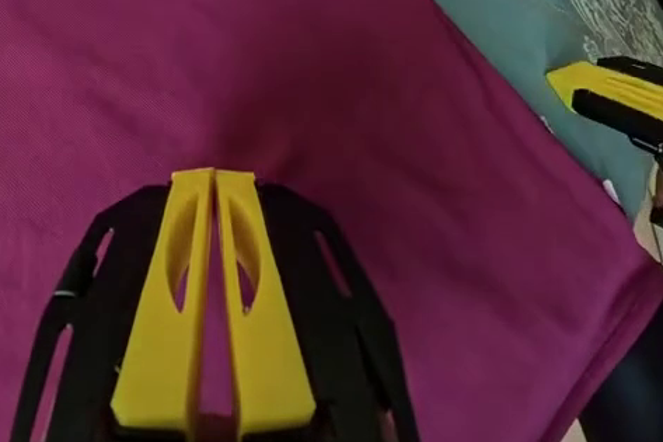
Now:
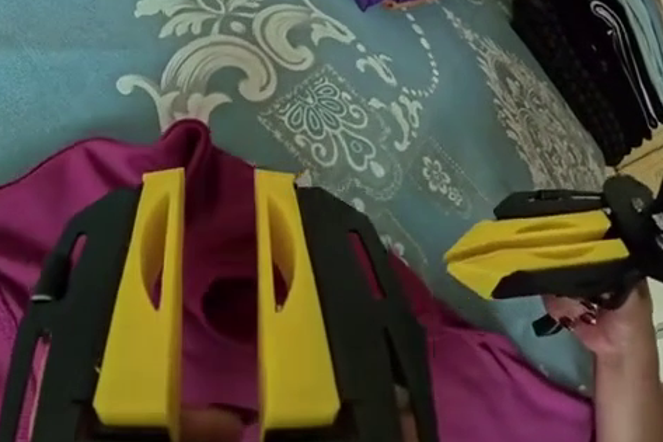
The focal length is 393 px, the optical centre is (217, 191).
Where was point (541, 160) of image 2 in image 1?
out of view
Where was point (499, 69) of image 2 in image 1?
out of view
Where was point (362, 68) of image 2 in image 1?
out of view
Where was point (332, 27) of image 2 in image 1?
out of view
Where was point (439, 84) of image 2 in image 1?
out of view
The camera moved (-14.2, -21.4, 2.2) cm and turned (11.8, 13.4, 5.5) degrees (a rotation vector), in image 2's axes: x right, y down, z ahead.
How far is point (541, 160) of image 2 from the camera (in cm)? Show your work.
Same point in image 1: out of view, so can't triangulate
Depth ≈ 47.2 cm
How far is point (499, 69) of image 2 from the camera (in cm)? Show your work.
Same point in image 1: out of view, so can't triangulate
Depth ≈ 52.7 cm
